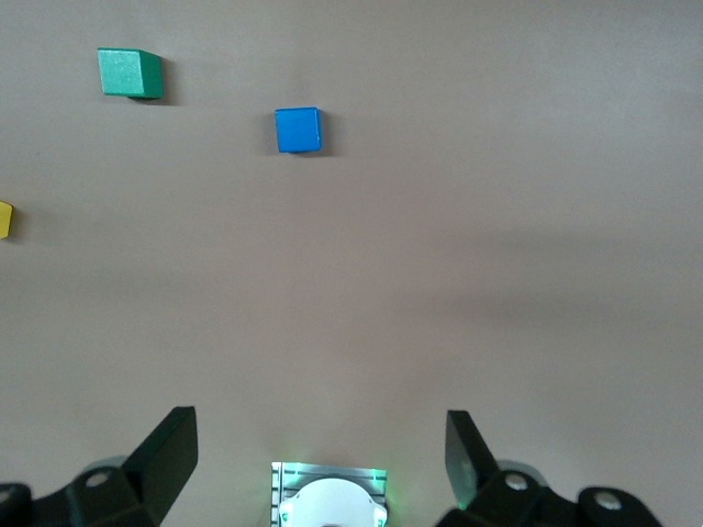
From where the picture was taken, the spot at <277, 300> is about 0.621 metres away.
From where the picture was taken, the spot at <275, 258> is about 0.601 metres away.
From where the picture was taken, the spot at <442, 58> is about 0.517 metres away.
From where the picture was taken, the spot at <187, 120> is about 0.544 metres away.
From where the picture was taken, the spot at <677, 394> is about 0.661 metres away.
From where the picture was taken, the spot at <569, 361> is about 0.646 metres away.
